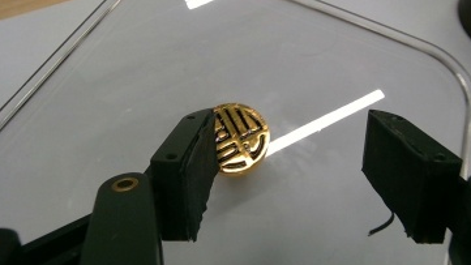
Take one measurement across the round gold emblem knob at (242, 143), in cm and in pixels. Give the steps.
Physical span ≈ 3.2 cm
Edges: (239, 105), (245, 170)
Apparent span = √((245 - 239)² + (170 - 105)²) = 65 px
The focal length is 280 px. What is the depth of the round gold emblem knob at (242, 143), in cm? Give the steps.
Distance = focal length × physical span / apparent span = 280 × 3.2 / 65 = 13.8 cm
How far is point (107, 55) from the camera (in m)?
0.181
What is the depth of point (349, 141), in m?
0.166
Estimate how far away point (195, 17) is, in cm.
19.7
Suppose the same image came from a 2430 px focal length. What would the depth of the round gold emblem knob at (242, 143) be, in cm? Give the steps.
Distance = focal length × physical span / apparent span = 2430 × 3.2 / 65 = 119.6 cm
